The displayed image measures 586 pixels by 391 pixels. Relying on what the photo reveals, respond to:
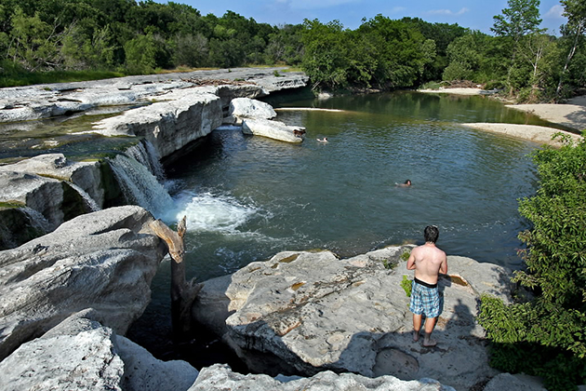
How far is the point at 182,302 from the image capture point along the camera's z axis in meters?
8.25

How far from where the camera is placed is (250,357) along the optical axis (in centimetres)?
702

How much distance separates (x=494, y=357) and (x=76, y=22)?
49.6 m

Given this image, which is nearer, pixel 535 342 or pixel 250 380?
pixel 250 380

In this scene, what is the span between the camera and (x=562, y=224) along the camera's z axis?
19.8 ft

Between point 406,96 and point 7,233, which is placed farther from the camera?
point 406,96

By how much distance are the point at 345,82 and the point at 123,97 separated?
38.7m

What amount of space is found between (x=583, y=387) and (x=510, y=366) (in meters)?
0.94

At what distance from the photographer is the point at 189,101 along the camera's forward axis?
22766 millimetres

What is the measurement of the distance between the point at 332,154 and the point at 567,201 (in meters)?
17.3

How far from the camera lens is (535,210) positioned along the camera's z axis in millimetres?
6699

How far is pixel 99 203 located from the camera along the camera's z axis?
451 inches

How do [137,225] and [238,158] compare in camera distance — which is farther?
[238,158]

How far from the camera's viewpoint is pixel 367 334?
6551mm

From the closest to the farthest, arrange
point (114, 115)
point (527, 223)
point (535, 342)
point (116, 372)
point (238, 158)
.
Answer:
point (116, 372) < point (535, 342) < point (527, 223) < point (114, 115) < point (238, 158)

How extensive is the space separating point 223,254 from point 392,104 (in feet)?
132

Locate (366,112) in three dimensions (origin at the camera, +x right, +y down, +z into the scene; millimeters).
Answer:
(7698, -8666, 40594)

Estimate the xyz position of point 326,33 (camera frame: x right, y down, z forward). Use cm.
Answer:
(466, -2277, 5503)

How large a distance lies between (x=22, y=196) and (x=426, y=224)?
39.6 feet

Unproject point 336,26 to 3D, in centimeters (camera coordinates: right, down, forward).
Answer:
(674, -2630, 6075)

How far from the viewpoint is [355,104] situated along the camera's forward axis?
47.1m

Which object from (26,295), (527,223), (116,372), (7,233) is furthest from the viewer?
(527,223)

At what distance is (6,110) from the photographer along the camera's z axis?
17750 millimetres
